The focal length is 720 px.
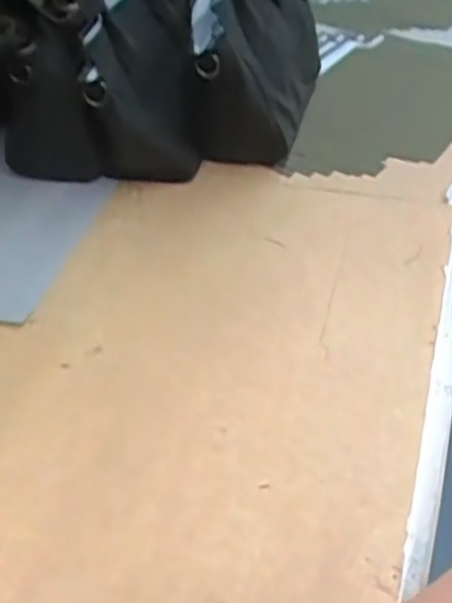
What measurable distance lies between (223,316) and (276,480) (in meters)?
0.19

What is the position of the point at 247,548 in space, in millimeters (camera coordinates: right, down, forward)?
(17, 194, 567)

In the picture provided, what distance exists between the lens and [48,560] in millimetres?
586

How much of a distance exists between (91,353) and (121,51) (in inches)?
14.06

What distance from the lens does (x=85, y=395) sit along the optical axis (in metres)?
0.68

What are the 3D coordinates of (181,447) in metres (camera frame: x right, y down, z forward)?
(-0.039, 0.128, 0.636)

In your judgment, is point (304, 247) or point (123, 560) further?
point (304, 247)

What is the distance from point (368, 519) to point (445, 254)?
334 mm

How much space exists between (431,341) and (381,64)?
64.6 centimetres

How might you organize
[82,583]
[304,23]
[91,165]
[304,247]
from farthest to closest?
[304,23] → [91,165] → [304,247] → [82,583]

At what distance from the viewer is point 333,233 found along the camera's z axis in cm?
81.0

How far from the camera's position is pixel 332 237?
806 mm

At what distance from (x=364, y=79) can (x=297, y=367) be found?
0.71m

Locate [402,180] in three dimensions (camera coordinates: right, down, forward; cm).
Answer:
(21.0, -14.5, 85.6)

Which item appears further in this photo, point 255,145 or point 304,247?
point 255,145

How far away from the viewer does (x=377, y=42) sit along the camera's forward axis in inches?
44.10

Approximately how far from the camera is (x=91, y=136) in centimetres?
83.3

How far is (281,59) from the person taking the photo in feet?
2.99

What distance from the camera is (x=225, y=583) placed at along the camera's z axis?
0.55m

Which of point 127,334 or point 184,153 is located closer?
point 127,334

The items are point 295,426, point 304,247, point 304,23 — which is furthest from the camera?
point 304,23

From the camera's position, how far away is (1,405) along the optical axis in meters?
0.69

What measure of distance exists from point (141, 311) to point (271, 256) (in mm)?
155
